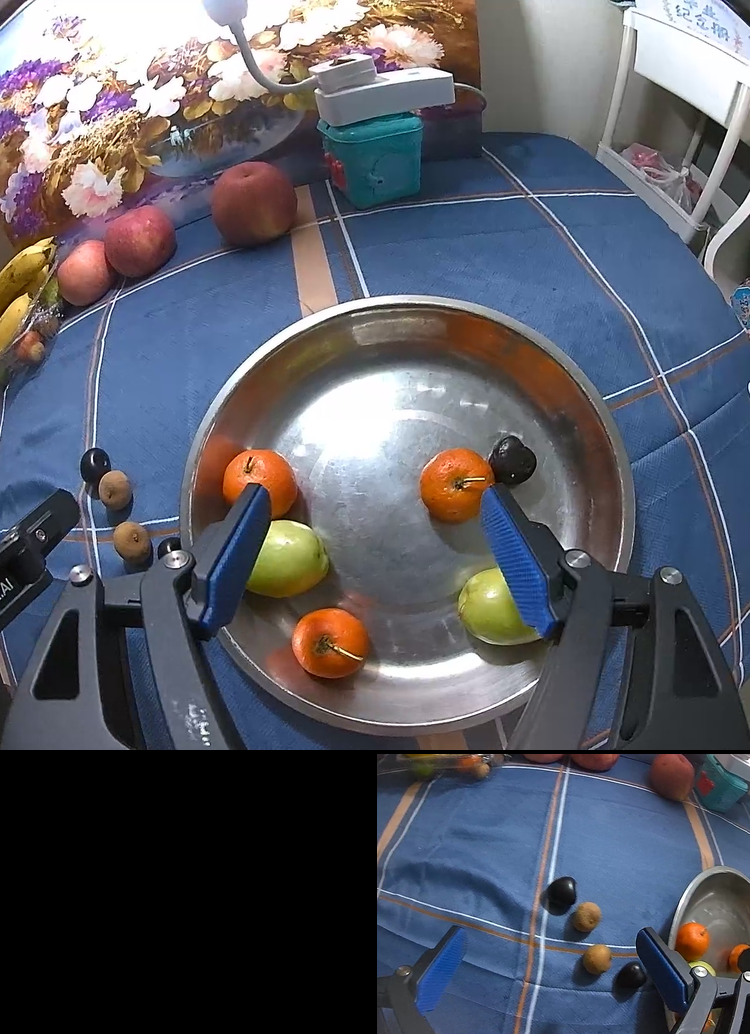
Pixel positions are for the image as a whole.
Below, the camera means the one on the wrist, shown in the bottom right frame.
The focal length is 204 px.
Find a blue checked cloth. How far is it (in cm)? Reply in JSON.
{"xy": [480, 840], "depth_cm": 21.4}
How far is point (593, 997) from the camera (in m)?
0.152
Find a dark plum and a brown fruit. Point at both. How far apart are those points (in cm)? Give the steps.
Dark plum: pixel (562, 890), depth: about 17.7 cm
Brown fruit: pixel (587, 916), depth: about 16.6 cm
Offset in the image plane: about 2.9 cm
Depth offset = 17.7 - 16.6 = 1.1 cm
Distance = sqrt(offset in the image plane^2 + depth offset^2) = sqrt(2.9^2 + 1.1^2) = 3.1 cm
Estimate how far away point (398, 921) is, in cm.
16.7
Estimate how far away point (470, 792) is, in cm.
24.8
